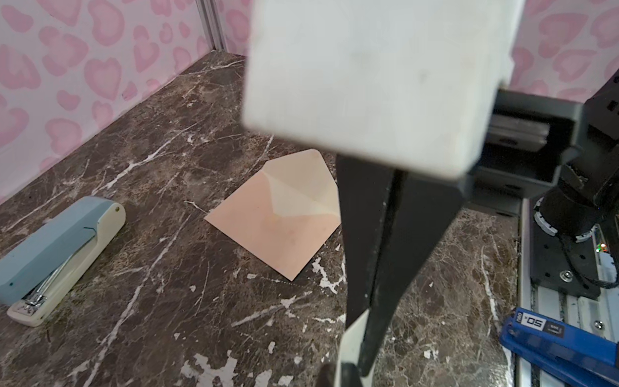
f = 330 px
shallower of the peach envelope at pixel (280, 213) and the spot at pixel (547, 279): the spot at pixel (547, 279)
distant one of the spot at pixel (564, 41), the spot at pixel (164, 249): the spot at pixel (564, 41)
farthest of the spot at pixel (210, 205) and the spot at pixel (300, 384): the spot at pixel (210, 205)
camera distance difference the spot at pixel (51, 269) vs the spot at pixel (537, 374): 8.4cm
